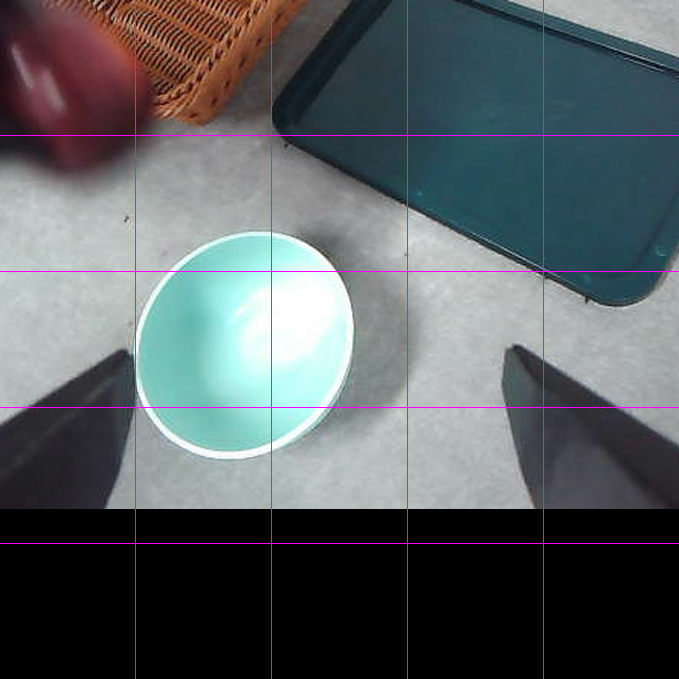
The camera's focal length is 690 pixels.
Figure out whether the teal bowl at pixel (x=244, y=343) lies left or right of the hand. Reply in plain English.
Confirmed: left.
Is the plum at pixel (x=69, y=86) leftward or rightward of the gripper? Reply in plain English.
Should be left.
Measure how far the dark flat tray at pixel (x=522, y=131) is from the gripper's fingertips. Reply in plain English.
Distance is 0.341 metres.
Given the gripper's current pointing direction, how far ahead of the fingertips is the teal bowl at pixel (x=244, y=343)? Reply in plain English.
0.250 metres.
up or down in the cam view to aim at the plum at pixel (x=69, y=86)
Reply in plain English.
Nudge it up.
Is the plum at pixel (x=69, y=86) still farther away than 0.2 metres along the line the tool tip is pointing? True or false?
False
